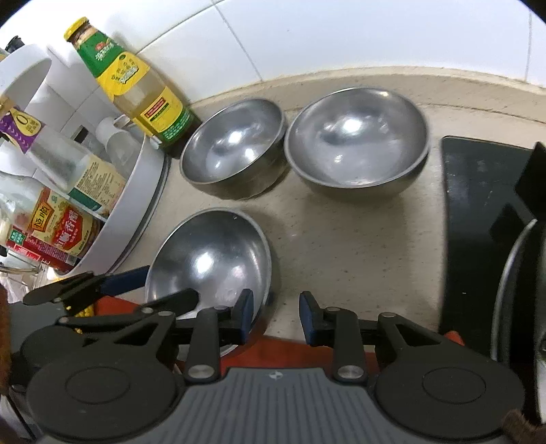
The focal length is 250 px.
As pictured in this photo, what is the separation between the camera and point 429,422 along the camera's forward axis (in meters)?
0.034

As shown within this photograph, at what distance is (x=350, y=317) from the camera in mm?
89

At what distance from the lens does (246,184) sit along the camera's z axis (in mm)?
213

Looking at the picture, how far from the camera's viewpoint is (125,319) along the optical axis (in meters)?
0.132

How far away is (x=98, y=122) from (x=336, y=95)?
1.730 ft

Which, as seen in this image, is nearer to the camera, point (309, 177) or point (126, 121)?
point (309, 177)

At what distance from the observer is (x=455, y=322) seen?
0.134 m

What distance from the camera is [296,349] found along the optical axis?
0.172m

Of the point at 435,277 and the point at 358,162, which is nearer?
the point at 435,277

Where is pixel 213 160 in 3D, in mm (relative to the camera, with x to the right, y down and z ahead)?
(-66, -80, 259)

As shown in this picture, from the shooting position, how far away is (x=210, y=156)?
0.260m

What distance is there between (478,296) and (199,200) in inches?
11.75

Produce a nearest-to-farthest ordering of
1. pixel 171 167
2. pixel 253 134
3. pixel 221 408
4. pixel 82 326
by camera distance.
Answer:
1. pixel 221 408
2. pixel 82 326
3. pixel 253 134
4. pixel 171 167

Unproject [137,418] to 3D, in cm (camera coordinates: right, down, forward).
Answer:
(-2.8, 3.7, 3.5)

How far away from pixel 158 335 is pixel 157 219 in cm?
28.0

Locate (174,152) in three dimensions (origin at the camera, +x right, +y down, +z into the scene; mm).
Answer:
(-150, -122, 345)

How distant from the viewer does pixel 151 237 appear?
0.309 metres

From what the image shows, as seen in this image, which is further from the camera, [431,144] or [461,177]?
[431,144]

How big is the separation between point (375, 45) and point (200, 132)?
0.703ft

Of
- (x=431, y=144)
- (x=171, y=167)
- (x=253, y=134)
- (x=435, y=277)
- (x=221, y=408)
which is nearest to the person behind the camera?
(x=221, y=408)

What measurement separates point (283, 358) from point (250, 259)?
7.7cm

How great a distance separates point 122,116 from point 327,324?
489mm

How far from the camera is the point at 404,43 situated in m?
0.178
